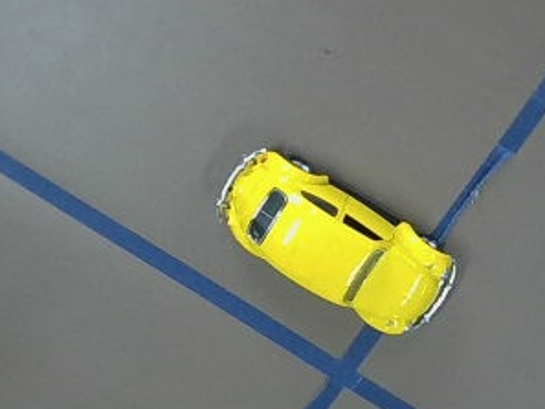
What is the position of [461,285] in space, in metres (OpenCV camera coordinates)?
(0.091, 0.039, 0.404)

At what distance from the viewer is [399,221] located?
400 mm

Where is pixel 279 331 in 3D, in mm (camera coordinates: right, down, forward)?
(4, 62, 426)

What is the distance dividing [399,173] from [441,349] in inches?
3.60

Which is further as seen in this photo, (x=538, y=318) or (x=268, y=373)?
(x=268, y=373)

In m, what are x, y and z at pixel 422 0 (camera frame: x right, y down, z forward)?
(0.066, -0.090, 0.368)

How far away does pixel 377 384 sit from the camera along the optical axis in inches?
16.74

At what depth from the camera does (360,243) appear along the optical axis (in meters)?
0.37

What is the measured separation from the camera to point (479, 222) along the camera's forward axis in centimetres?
39.3

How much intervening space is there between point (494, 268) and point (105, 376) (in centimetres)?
20.3

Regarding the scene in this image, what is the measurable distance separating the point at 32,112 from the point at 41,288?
0.289 ft

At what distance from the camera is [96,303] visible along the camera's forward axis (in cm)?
43.7

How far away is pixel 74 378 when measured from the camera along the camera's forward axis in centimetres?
45.0

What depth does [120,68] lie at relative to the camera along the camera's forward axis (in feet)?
1.31

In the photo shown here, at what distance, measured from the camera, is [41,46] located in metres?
0.40

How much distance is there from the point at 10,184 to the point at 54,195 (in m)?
0.02

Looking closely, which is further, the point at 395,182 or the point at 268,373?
the point at 268,373

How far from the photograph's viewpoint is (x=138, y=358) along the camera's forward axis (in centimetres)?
44.1

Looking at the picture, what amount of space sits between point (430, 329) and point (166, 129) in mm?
159

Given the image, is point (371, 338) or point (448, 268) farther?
point (371, 338)

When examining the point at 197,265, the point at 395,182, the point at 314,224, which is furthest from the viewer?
the point at 197,265

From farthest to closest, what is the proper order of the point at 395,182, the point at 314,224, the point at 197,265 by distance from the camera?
the point at 197,265 → the point at 395,182 → the point at 314,224

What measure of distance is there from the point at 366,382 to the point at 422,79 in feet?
0.51
